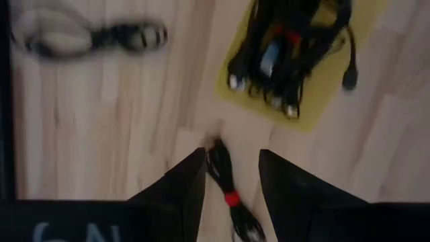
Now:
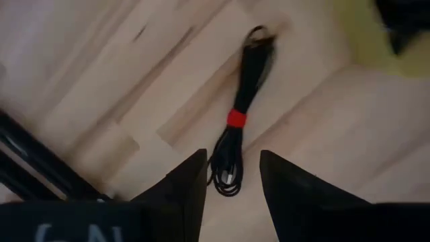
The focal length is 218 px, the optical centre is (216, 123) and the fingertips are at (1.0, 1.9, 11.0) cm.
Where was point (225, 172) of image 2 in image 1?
[249, 234]
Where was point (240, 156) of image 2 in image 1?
[252, 216]
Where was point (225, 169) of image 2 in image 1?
[247, 232]
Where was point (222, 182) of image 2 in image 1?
[252, 241]
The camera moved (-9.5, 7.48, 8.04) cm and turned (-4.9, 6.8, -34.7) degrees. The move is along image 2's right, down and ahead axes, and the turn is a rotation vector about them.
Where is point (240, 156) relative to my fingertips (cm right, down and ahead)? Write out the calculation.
Same point in image 1: (252, 216)
Lens distortion: small
Without the rotation = (252, 216) rotated by (4.9, -6.8, 34.7) degrees = (175, 192)
Disparity in x = 175 - 240 = -65 px
Pixels from centre = 175 - 216 = -41 px
Depth = (focal length × move right - pixels from centre × move ahead) / disparity = (218 × (-9.5) - (-41) × 8.04) / (-65) = (-2071 - (-329.64)) / (-65) = -1741.36 / (-65) = 26.8 cm
Right of the camera ≈ 2.9 cm
Down from the camera ≈ 4.2 cm
Offset = (right, down, depth) - fingertips = (2.9, 4.2, 26.8) - (1.0, 1.9, 11.0) = (1.9, 2.3, 15.8) cm
Would the fingertips close on that exact spot? no
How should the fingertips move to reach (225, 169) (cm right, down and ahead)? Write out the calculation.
Same point in image 1: (247, 232)
Lens distortion: small
Without the rotation = (247, 232) rotated by (4.9, -6.8, 34.7) degrees = (162, 202)
Disparity in x = 162 - 225 = -63 px
Pixels from centre = 162 - 216 = -54 px
Depth = (focal length × move right - pixels from centre × move ahead) / disparity = (218 × (-9.5) - (-54) × 8.04) / (-63) = (-2071 - (-434.16)) / (-63) = -1636.84 / (-63) = 26.0 cm
Right of the camera = (x - centre x) × depth / focal length = (225 - 216) × 26.0 / 218 = 1.1 cm
Down from the camera = (y - centre y) × depth / focal length = (169 - 123) × 26.0 / 218 = 5.5 cm
Offset = (right, down, depth) - fingertips = (1.1, 5.5, 26.0) - (1.0, 1.9, 11.0) = (0.1, 3.6, 15.0) cm
Would the fingertips close on that exact spot? no
